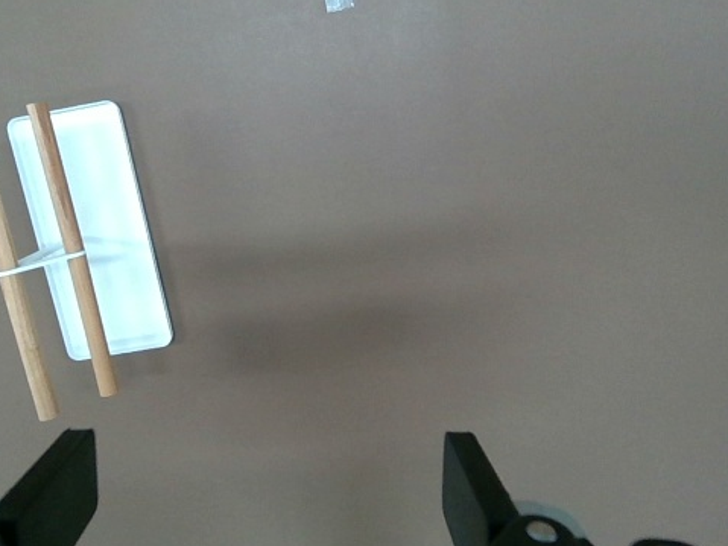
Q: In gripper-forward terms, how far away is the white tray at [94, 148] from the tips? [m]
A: About 0.387 m.
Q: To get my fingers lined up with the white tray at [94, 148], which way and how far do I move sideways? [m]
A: Left 0.189 m.
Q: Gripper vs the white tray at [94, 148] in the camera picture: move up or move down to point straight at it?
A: Up.
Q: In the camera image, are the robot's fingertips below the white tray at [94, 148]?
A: Yes.
